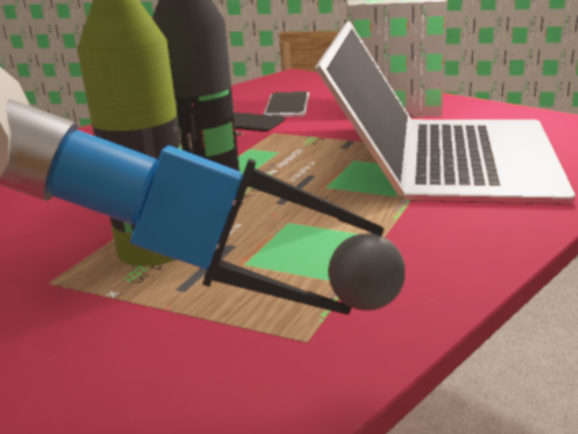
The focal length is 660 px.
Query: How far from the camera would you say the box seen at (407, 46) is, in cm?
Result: 111.9 centimetres.
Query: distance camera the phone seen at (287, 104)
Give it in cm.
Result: 127.2 centimetres.
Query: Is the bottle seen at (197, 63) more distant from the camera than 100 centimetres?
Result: No.
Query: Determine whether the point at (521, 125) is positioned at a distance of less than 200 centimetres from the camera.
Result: Yes.
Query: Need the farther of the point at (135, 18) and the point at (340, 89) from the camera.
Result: The point at (340, 89).
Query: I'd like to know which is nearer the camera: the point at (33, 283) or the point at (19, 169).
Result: The point at (19, 169).
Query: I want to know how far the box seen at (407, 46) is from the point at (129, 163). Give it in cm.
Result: 77.7 centimetres.
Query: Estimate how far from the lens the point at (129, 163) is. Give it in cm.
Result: 45.4 centimetres.
